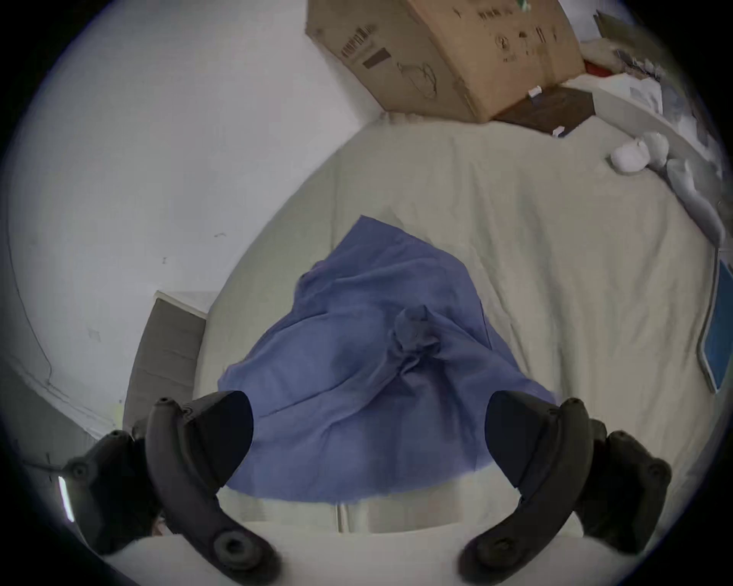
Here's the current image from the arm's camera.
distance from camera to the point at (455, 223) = 26.1 centimeters
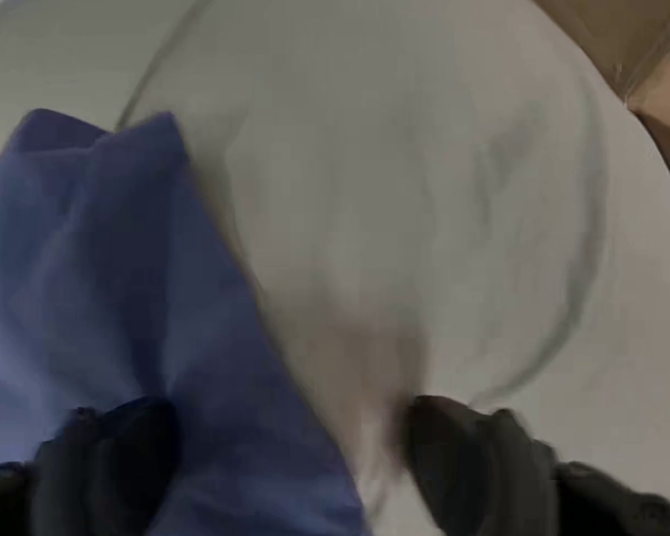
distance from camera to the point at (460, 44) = 16.0 centimeters
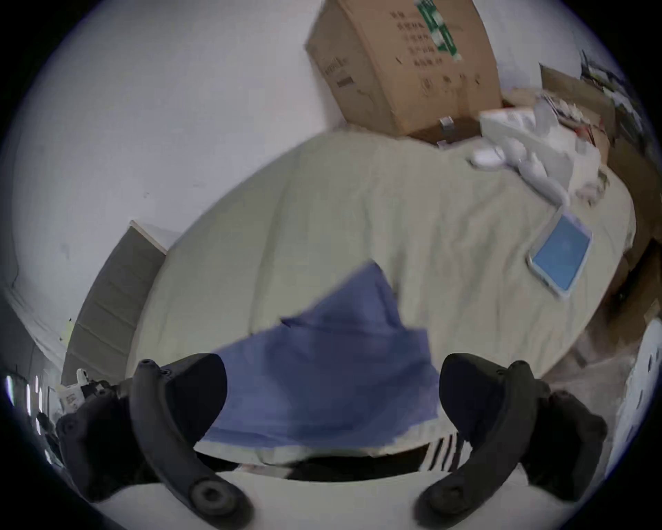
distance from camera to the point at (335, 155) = 60.5 centimeters
